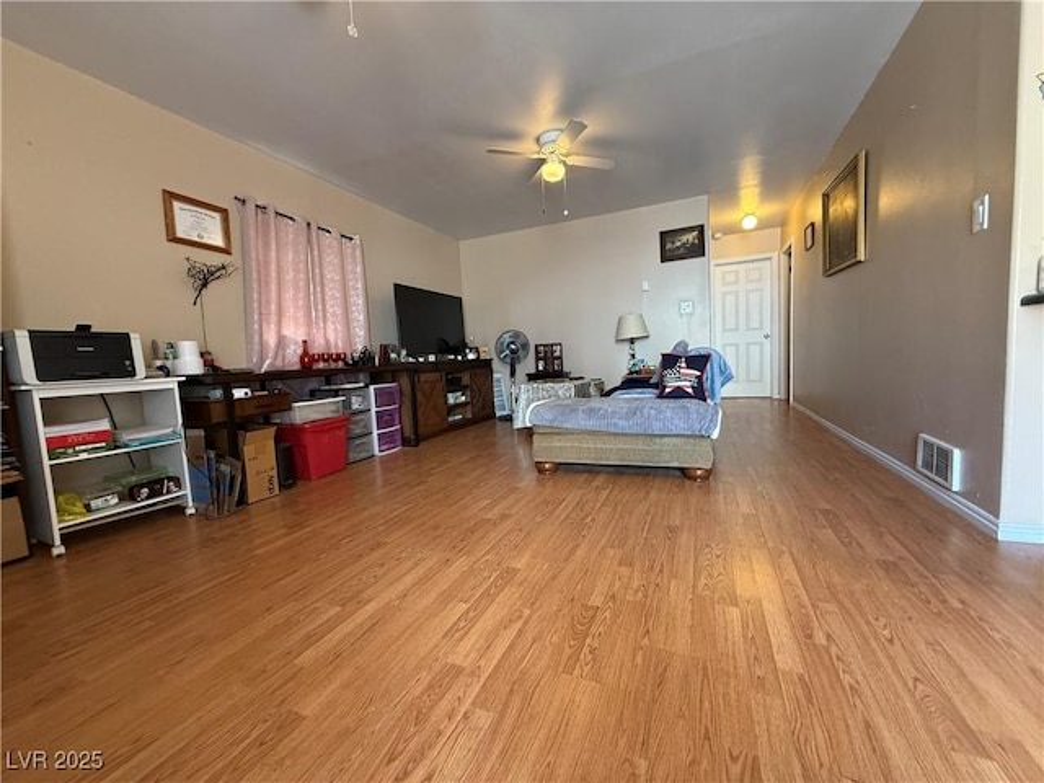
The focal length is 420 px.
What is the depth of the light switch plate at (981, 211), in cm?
171.8
